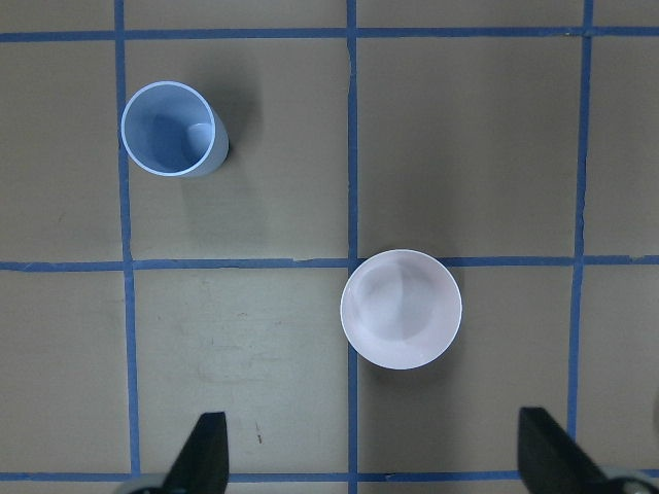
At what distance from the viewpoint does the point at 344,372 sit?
0.52 meters

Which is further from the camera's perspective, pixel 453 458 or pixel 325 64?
pixel 453 458

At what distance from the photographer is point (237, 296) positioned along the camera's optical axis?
0.51 m

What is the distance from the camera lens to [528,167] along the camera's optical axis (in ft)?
1.64

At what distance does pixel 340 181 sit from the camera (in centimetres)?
50.0

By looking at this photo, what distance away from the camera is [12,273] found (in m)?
0.51

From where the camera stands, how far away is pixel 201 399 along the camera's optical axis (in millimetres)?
519

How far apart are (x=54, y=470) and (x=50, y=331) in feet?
0.52

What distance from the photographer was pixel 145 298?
0.51 m

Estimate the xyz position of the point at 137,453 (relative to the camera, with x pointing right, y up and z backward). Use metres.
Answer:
(-0.214, -0.225, -0.524)

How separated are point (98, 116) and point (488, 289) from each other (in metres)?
0.45

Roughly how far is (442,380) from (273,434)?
0.634 ft

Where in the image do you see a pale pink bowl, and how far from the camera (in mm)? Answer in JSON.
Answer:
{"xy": [403, 308], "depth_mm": 508}

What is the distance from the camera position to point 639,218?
1.646ft

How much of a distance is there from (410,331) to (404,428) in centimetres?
10.9

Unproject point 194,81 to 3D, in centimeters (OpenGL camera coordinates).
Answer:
(-14.3, 17.3, -49.5)
